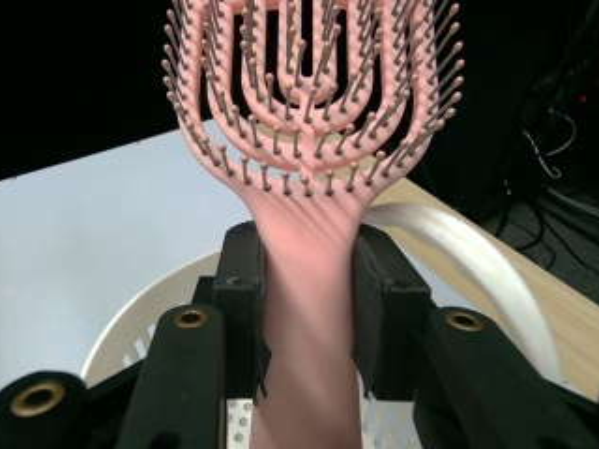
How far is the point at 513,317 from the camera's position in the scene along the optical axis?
0.328ft

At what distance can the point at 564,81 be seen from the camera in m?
1.274

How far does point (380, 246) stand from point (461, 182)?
1305 mm

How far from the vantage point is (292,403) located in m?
0.089

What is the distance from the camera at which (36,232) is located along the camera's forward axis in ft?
1.055

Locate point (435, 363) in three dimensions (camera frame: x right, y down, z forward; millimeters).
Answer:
(22, 22, 67)

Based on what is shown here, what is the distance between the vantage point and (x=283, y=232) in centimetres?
8.6

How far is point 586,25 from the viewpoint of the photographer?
1.217 meters

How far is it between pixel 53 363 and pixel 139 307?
127 mm

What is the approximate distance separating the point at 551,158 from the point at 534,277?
1.126 m

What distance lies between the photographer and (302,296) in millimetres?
87

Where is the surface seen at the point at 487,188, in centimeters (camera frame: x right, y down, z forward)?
(55.6, -10.9, 126.3)

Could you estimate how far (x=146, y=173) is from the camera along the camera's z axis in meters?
0.390

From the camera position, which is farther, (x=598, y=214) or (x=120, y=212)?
(x=598, y=214)

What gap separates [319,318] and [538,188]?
1547 millimetres

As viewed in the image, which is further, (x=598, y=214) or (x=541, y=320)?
(x=598, y=214)

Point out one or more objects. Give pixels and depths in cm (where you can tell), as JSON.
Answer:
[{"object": "pink hairbrush", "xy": [306, 113]}, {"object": "white basket", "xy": [467, 259], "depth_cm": 10.4}]

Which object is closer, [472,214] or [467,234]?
[467,234]
